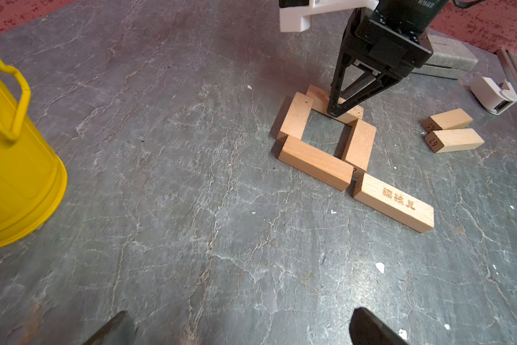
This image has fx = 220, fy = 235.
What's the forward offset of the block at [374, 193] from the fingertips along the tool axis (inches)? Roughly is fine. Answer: 5 inches
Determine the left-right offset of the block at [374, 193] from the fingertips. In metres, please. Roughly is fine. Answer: right by 0.13 metres
